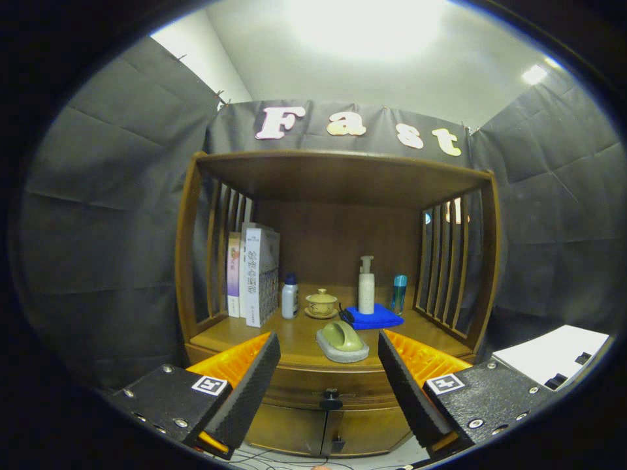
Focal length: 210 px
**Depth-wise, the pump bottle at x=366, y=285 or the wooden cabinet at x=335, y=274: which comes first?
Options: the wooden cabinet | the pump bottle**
the pump bottle

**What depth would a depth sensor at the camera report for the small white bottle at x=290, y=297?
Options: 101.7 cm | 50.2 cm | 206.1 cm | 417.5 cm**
50.2 cm

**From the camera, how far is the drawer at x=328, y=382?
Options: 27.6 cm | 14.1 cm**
27.6 cm

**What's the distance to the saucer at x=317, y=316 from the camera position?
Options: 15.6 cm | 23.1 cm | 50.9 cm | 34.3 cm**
50.9 cm

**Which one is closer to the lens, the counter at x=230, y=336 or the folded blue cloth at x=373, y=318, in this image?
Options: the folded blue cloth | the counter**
the counter

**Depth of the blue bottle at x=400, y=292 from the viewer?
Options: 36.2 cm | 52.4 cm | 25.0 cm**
52.4 cm

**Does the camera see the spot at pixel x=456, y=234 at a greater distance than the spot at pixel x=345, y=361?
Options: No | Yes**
Yes

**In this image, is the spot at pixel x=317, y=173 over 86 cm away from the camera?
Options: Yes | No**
No

